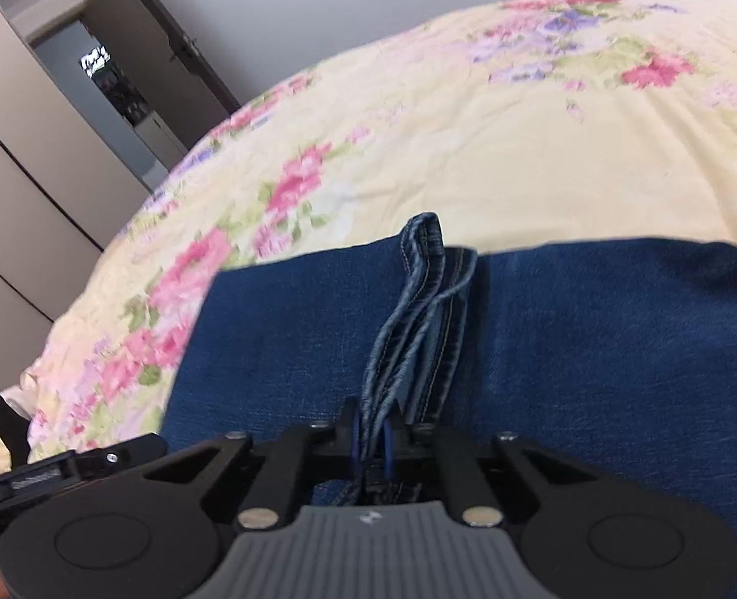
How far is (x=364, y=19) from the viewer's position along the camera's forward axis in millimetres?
1583

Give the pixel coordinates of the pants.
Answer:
(417, 301)

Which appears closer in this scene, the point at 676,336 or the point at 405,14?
the point at 676,336

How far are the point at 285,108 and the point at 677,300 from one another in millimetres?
783

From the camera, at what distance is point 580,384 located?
0.147 m

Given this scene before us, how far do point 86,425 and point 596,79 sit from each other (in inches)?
26.86

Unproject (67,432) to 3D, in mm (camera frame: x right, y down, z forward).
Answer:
(-409, 173, 372)

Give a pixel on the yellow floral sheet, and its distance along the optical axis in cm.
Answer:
(478, 143), 30.1 cm

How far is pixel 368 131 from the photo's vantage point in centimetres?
41.9

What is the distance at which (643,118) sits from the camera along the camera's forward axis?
22.5 cm

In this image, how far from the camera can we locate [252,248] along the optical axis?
0.374 meters

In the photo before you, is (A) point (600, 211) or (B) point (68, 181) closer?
(A) point (600, 211)

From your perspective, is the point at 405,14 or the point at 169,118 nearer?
the point at 405,14

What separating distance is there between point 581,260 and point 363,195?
7.96 inches

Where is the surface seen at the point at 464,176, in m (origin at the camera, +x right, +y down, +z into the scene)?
(0.074, -0.097, 0.281)

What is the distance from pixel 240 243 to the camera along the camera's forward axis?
39.7 centimetres

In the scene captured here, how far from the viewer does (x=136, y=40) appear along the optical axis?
1.835 metres

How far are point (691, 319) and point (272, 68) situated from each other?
2490 mm

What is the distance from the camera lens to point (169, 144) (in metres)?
3.484
